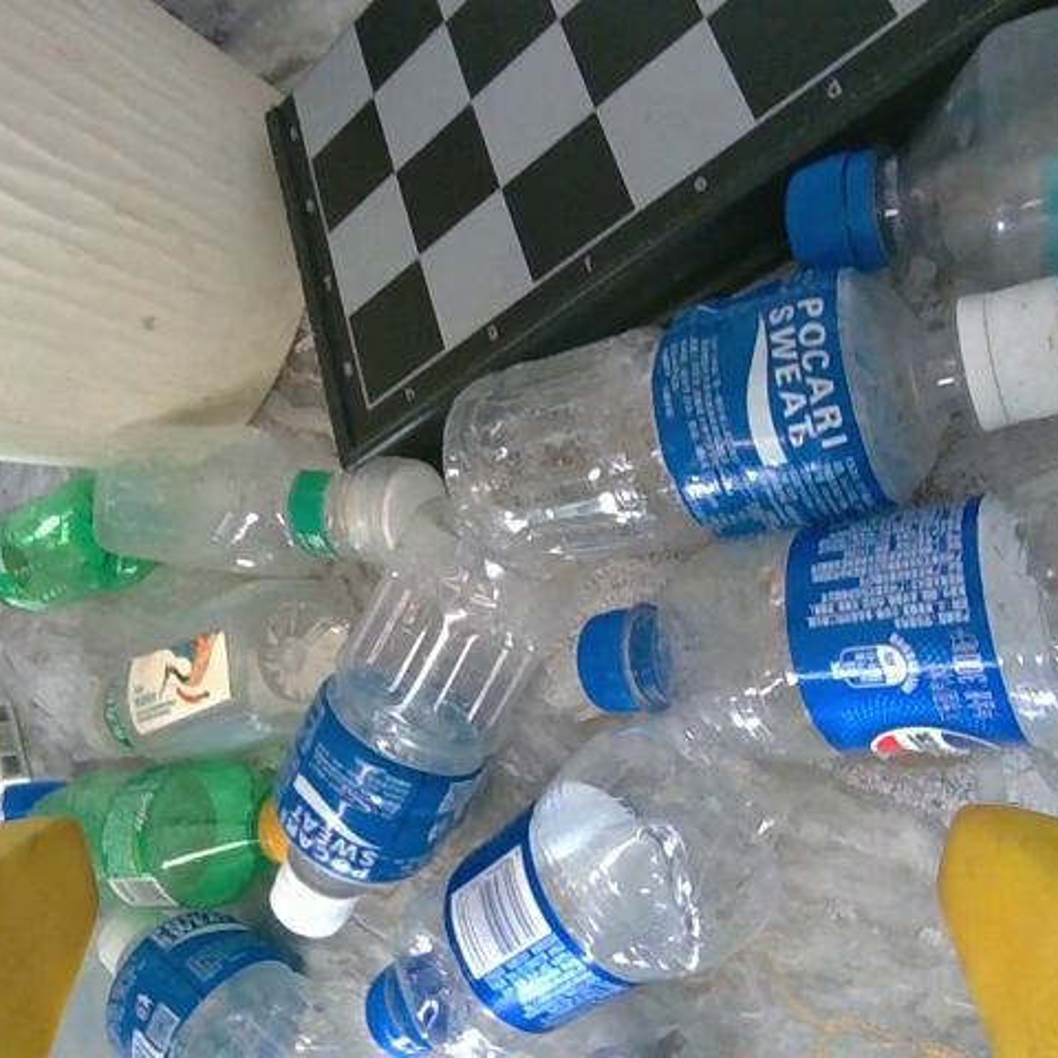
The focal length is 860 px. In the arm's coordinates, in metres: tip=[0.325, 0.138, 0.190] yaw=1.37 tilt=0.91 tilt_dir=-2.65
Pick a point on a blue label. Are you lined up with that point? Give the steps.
Blue label: at (545, 984)
Spot straight below the gripper: (935, 763)
Gap right in the picture ≈ -0.090 m
Gap up in the picture ≈ -0.055 m
Picture right, in the arm's axes = (cos(yaw), sin(yaw)) = (cos(1.37), sin(1.37)) = (0.199, 0.980)
Picture up, in the arm's axes = (-sin(yaw), cos(yaw)) = (-0.980, 0.199)
Move = gap right * picture right + gap up * picture up = -0.090 * (0.199, 0.980) + (-0.055) * (-0.980, 0.199) = (0.036, -0.099) m
Goal = tip + move = (0.325, 0.138) + (0.036, -0.099) = (0.361, 0.039) m
Length of the move = sqrt(0.036^2 + (-0.099)^2) = 0.105 m
Lined up (within 0.02 m)? 0.105 >= 0.02, so no
